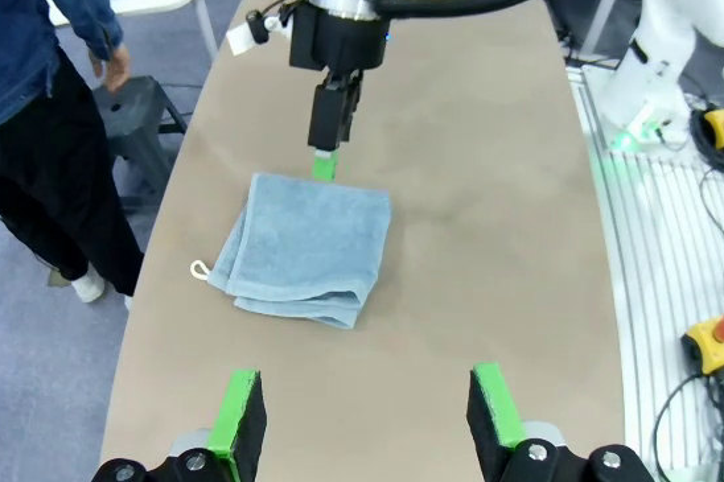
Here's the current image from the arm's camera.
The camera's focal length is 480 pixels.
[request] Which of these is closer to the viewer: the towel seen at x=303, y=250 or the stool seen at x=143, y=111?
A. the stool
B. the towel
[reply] B
